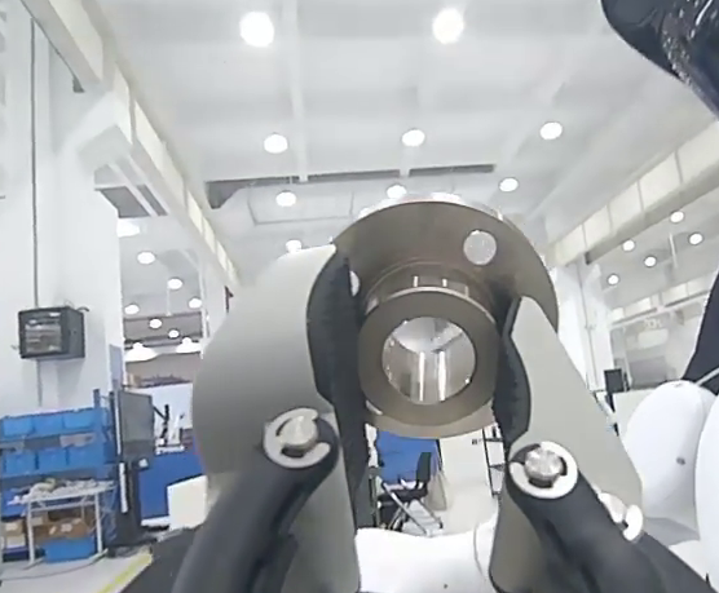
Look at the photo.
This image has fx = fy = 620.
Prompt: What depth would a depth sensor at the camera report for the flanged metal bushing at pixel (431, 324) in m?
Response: 0.14

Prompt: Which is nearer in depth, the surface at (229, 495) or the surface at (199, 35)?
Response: surface at (229, 495)

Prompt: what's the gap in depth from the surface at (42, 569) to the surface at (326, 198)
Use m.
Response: 2.62

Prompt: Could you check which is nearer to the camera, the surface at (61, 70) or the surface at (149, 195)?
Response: surface at (61, 70)

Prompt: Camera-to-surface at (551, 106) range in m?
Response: 7.18

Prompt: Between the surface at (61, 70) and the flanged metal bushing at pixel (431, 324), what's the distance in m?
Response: 6.81

